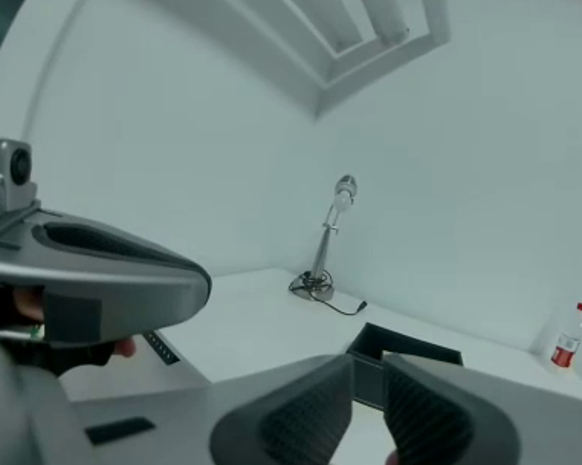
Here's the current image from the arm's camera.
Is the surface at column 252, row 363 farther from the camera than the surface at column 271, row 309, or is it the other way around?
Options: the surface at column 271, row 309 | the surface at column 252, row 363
the surface at column 271, row 309
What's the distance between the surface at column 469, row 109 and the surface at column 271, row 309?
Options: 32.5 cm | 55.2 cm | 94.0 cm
94.0 cm
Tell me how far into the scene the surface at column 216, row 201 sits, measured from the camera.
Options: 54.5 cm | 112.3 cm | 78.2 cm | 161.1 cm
78.2 cm
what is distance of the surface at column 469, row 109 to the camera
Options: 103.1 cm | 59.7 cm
59.7 cm
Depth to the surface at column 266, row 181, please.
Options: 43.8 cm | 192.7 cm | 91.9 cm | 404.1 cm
91.9 cm
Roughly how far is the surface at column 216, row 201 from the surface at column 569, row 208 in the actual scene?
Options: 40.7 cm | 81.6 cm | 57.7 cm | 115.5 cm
115.5 cm
